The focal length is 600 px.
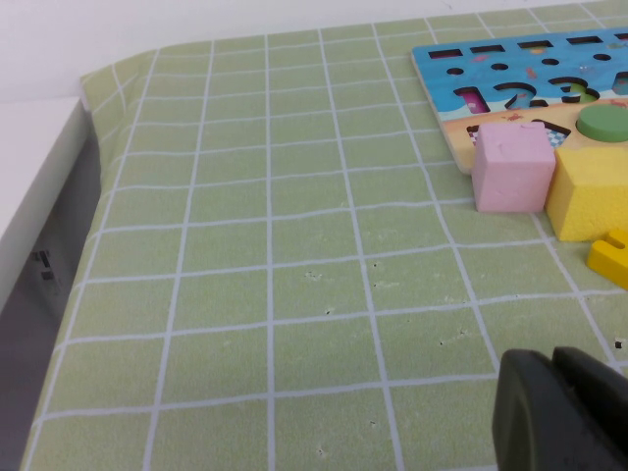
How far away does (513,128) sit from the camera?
368 millimetres

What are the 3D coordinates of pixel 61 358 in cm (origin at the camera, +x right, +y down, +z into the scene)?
(-12.4, 5.7, 29.4)

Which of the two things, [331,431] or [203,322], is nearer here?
[331,431]

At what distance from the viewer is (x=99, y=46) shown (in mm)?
590

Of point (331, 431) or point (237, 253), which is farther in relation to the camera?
point (237, 253)

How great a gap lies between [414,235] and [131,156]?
0.221 m

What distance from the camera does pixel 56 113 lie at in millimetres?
551

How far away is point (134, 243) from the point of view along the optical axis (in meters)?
0.361

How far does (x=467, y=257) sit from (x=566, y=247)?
5.6 cm

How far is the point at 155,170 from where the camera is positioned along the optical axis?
42.5 centimetres

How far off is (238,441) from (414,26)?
0.477 m

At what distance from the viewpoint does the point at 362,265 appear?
335mm

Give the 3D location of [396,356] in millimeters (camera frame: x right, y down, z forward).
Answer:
(38, 55, 283)

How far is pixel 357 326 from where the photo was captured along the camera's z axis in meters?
0.299

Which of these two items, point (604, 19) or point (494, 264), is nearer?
point (494, 264)

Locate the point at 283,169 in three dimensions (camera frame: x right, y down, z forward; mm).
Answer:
(-23, -51, 417)

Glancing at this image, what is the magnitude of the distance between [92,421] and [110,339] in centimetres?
4.9

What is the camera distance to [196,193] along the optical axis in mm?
400

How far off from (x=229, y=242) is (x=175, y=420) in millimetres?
123

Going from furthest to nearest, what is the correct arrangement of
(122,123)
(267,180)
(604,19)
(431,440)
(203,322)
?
1. (604,19)
2. (122,123)
3. (267,180)
4. (203,322)
5. (431,440)

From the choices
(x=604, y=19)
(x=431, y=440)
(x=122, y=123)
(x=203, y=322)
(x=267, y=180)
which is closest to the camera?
(x=431, y=440)

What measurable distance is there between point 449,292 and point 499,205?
7.9 cm

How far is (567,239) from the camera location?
0.338 m
